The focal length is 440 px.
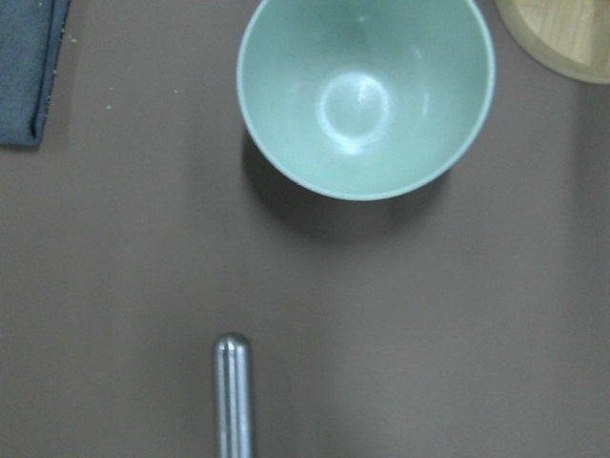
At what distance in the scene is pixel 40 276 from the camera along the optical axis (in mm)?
294

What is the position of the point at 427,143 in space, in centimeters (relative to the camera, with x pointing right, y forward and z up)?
(7.1, 25.8, 4.9)

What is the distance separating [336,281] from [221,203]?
0.299 ft

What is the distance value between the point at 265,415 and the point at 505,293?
0.172 m

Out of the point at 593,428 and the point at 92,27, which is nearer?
the point at 593,428

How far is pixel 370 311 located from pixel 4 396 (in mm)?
249

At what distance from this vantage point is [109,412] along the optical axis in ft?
0.944

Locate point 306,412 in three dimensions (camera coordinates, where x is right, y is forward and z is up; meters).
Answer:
(0.000, 0.283, -0.119)

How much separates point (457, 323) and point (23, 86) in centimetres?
32.2

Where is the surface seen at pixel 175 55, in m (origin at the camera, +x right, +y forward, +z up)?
(-0.087, 0.294, 0.114)

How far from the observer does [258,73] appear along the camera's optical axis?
0.821 feet

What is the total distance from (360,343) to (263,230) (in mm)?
96

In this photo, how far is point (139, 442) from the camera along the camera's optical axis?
0.939 ft

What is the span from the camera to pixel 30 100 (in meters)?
0.287

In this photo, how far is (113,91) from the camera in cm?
29.5

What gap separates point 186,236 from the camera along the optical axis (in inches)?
11.44

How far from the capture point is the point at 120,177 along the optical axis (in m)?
0.294

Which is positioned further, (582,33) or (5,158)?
(5,158)

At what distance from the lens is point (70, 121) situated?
29.6 cm

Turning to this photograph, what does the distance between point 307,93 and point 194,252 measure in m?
0.126
